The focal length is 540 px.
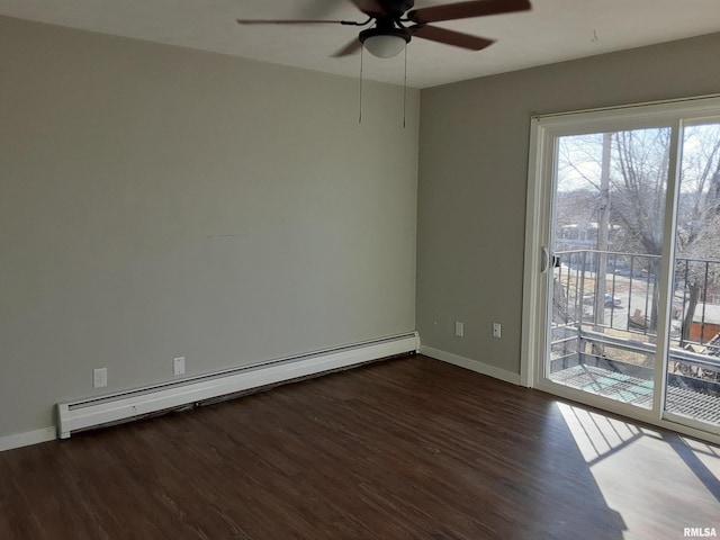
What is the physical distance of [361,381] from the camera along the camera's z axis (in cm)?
438

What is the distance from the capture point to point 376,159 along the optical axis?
4.69 metres

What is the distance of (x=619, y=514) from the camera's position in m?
2.51

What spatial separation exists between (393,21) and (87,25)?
1.88 meters

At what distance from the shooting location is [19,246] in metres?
3.08

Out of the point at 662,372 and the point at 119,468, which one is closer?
the point at 119,468

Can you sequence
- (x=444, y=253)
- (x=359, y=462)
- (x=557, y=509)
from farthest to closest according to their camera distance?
(x=444, y=253) → (x=359, y=462) → (x=557, y=509)

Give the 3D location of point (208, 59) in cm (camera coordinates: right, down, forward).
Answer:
(-103, -144, 365)

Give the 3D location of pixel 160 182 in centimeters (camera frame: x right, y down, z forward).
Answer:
(-132, -58, 354)

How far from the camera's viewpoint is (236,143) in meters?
3.85

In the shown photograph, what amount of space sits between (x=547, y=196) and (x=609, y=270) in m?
0.72

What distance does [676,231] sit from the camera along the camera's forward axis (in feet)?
11.1

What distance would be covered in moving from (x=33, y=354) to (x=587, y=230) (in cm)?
373

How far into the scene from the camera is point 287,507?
2576 millimetres

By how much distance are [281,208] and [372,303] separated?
1262 mm

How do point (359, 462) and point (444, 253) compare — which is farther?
point (444, 253)

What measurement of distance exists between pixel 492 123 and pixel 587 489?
282 centimetres

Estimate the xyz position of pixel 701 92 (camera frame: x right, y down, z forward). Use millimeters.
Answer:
(2029, -1053, 3184)

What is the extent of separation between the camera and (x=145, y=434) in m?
3.36

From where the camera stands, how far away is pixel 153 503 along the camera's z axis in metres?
2.61

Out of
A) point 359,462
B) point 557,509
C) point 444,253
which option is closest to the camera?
point 557,509

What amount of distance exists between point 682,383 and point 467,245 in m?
1.89

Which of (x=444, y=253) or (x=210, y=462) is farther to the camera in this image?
(x=444, y=253)
